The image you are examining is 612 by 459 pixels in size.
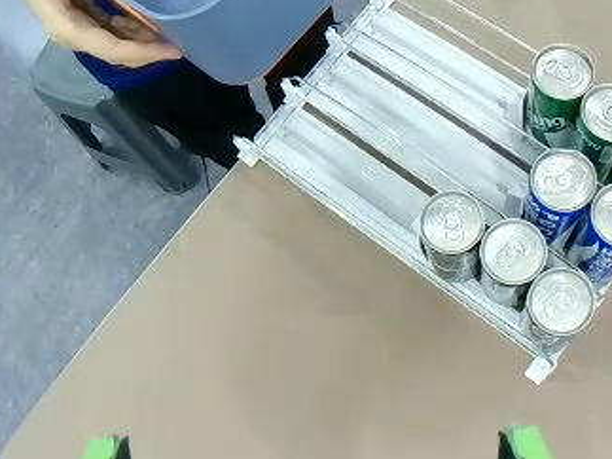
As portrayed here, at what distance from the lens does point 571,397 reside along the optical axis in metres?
0.576

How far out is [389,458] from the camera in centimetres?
60.0

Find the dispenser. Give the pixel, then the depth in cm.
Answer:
(372, 107), 69.1 cm

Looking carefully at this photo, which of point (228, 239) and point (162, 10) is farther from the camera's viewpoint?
point (228, 239)

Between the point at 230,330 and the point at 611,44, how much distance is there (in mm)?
493

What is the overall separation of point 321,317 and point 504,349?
0.176 m

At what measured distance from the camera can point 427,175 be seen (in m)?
0.658

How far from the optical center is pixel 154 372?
2.206 ft

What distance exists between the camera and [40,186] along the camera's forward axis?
5.965ft

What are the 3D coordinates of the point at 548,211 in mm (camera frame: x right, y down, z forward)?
(184, -14, 497)

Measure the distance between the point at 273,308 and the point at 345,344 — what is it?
8.0cm

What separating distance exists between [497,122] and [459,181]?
0.073 m

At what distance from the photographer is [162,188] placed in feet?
5.684

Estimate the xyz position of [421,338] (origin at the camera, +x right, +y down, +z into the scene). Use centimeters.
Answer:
(10.7, 10.1, 62.3)

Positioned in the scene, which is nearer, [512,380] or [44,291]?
[512,380]

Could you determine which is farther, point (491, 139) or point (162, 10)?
point (491, 139)

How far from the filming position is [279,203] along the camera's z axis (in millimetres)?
690

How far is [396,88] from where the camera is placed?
0.690 m
